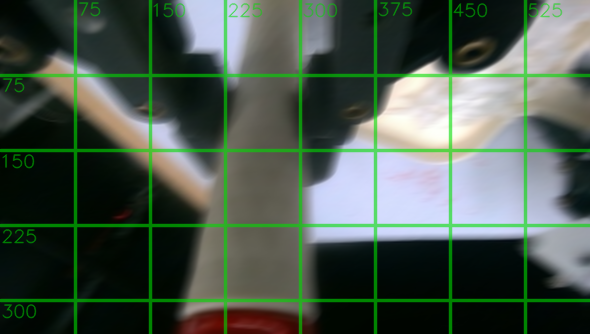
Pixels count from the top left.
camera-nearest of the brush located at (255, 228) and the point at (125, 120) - The brush located at (255, 228).
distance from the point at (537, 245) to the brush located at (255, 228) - 15.4 centimetres.
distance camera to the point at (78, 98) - 40.1 centimetres.
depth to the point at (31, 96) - 126.9 centimetres.
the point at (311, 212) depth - 41.8 centimetres.
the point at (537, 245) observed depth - 14.6 centimetres.
